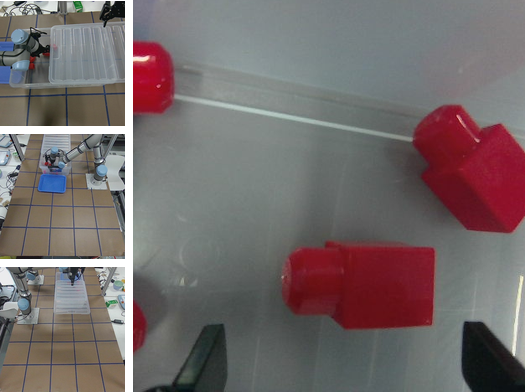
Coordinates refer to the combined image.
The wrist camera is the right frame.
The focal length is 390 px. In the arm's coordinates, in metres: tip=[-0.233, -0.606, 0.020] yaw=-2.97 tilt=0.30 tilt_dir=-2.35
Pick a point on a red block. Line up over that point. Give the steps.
Red block: at (363, 284)
Spot straight below the gripper: (328, 320)
Error right in the image ≈ 0.004 m
Error up in the image ≈ 0.022 m
Image right, in the arm's axes = (cos(yaw), sin(yaw)) = (cos(-2.97), sin(-2.97)) = (-0.985, -0.171)
Image up, in the arm's axes = (-sin(yaw), cos(yaw)) = (0.171, -0.985)
Move = error right * image right + error up * image up = 0.004 * (-0.985, -0.171) + 0.022 * (0.171, -0.985) = (0.000, -0.022) m
Goal = tip + move = (-0.233, -0.606) + (0.000, -0.022) = (-0.233, -0.628) m
Length of the move = sqrt(0.000^2 + (-0.022)^2) = 0.022 m
Lined up before the move (within 0.02 m)? 0.022 >= 0.02, so no
